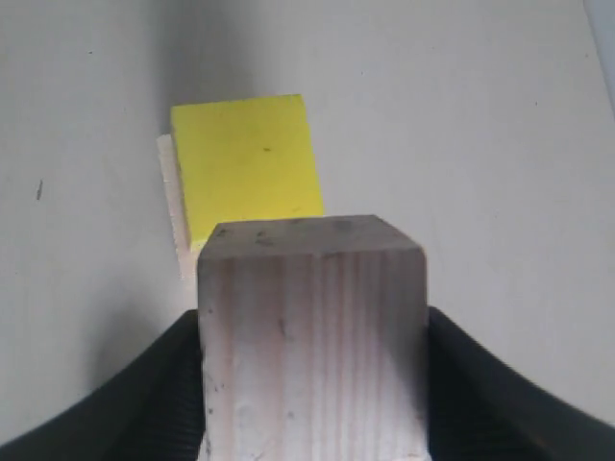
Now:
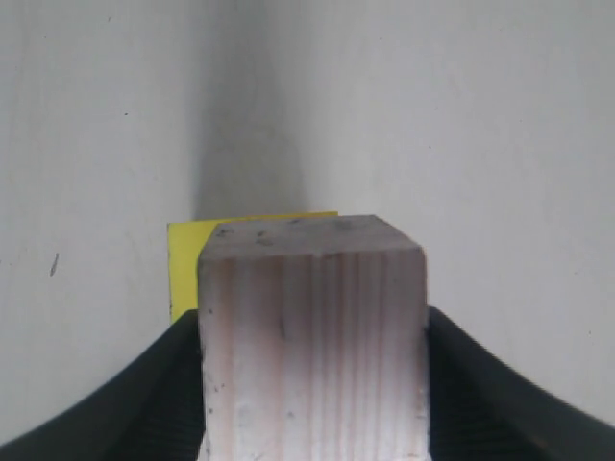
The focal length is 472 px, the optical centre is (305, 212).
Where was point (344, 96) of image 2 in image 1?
[283, 39]
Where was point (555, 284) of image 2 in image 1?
[465, 188]
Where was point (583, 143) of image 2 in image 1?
[481, 73]
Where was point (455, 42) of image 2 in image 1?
out of view
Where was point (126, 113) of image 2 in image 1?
[86, 60]
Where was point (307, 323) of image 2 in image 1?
moved
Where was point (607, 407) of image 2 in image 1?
[510, 280]
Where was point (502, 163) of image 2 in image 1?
[418, 93]
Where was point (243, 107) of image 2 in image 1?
[194, 51]
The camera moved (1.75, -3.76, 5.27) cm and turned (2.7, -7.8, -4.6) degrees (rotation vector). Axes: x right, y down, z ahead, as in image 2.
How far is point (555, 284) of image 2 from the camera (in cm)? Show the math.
Same point in image 1: (465, 188)
Lens distortion: small
Corrected for the turn = (465, 188) rotated by (-2.7, 7.8, 4.6) degrees = (541, 226)
Parallax in y = 226 − 284 = -58 px
Pixels from centre = 226 − 212 = 14 px
Depth = (focal length × move down − pixels from centre × move ahead) / parallax = (472 × (-3.76) − 14 × 5.27) / (-58) = (-1774.72 − 73.78) / (-58) = -1848.5 / (-58) = 31.9 cm
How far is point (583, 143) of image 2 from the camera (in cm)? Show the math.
Same point in image 1: (481, 73)
Lens distortion: small
Corrected for the turn = (481, 73) rotated by (-2.7, 7.8, 4.6) degrees = (566, 107)
Parallax in y = 107 − 143 = -36 px
Pixels from centre = 107 − 212 = -105 px
Depth = (focal length × move down − pixels from centre × move ahead) / parallax = (472 × (-3.76) − (-105) × 5.27) / (-36) = (-1774.72 − (-553.35)) / (-36) = -1221.37 / (-36) = 33.9 cm
